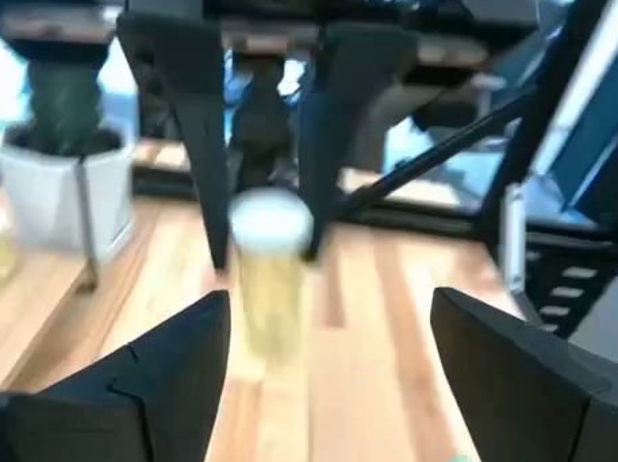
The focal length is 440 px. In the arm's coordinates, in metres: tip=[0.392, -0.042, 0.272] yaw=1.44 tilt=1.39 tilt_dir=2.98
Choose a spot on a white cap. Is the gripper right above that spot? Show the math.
White cap: pixel (269, 222)
Going straight down, the gripper lands: below the image
Gap right in the image ≈ -0.018 m
Gap up in the image ≈ 0.031 m
Image right, in the arm's axes = (cos(yaw), sin(yaw)) = (cos(1.44), sin(1.44)) = (0.130, 0.991)
Image up, in the arm's axes = (-sin(yaw), cos(yaw)) = (-0.991, 0.130)
Move = gap right × image right + gap up × image up = -0.018 × (0.130, 0.991) + 0.031 × (-0.991, 0.130) = (-0.033, -0.014) m
New position = tip + move = (0.392, -0.042) + (-0.033, -0.014) = (0.359, -0.056) m
Distance to move = √((-0.033)² + (-0.014)²) = 0.036 m
Lined up (within 0.02 m)? 0.036 ≥ 0.02, so no
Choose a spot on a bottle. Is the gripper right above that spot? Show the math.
Bottle: pixel (273, 293)
Going straight down, the gripper lands: below the image
Gap right in the image ≈ -0.013 m
Gap up in the image ≈ 0.024 m
Image right, in the arm's axes = (cos(yaw), sin(yaw)) = (cos(1.44), sin(1.44)) = (0.130, 0.991)
Image up, in the arm's axes = (-sin(yaw), cos(yaw)) = (-0.991, 0.130)
Move = gap right × image right + gap up × image up = -0.013 × (0.130, 0.991) + 0.024 × (-0.991, 0.130) = (-0.025, -0.010) m
New position = tip + move = (0.392, -0.042) + (-0.025, -0.010) = (0.367, -0.052) m
Distance to move = √((-0.025)² + (-0.010)²) = 0.027 m
Lined up (within 0.02 m)? 0.027 ≥ 0.02, so no
